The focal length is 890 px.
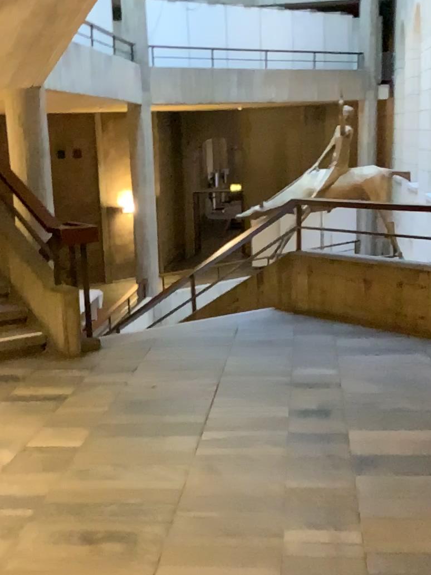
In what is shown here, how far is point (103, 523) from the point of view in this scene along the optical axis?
3567 mm

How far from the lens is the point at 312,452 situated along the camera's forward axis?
14.0 feet

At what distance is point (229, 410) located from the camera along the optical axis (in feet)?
16.3

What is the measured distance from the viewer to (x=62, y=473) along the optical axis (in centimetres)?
411

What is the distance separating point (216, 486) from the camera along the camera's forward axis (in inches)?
154

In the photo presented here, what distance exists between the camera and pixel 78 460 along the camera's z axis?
14.0ft

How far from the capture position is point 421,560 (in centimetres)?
316

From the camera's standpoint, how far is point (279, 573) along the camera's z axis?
10.2ft
